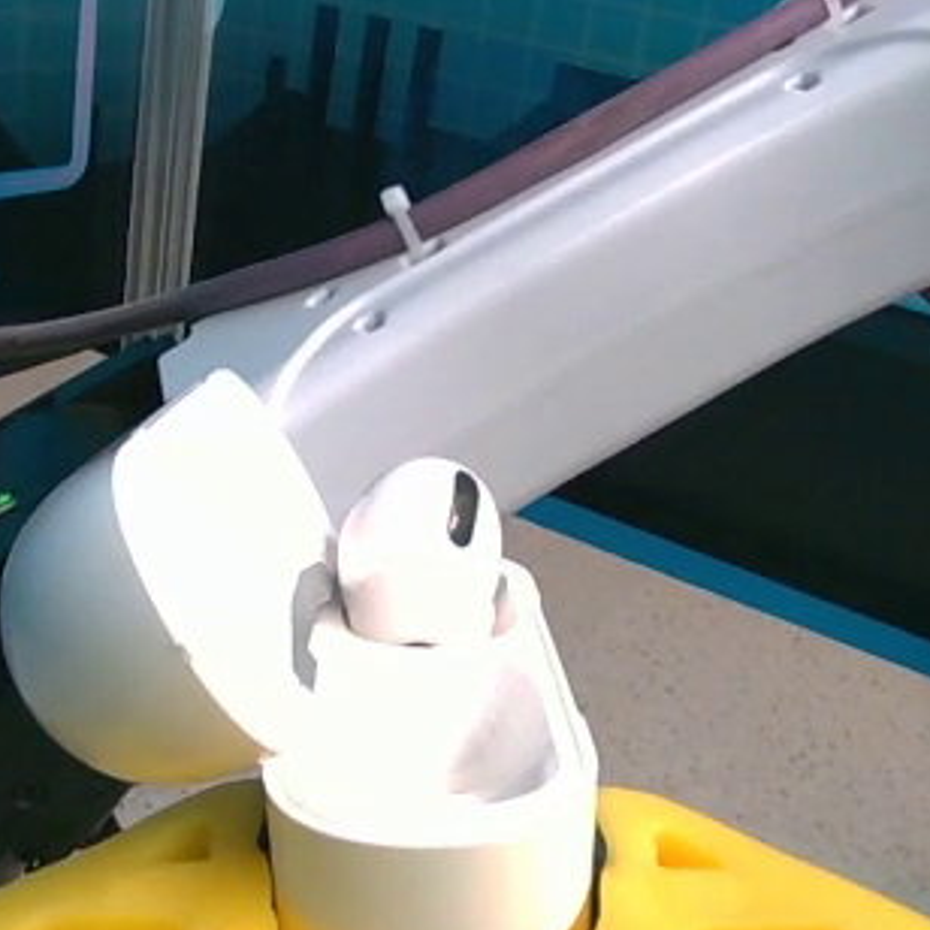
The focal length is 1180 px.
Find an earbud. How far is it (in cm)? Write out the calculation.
Position in the image: (424, 554)
Edge pixels: (336, 551), (502, 551)
Apparent size = 502 - 336 = 166 px
Physical size ≈ 1.4 cm
Depth = focal length * physical size / apparent size = 1180 * 1.4 / 166 = 10.0 cm
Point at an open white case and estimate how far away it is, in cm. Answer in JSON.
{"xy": [424, 916], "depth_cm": 6.6}
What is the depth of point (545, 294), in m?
0.216
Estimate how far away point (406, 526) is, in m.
0.099
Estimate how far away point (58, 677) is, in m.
0.068
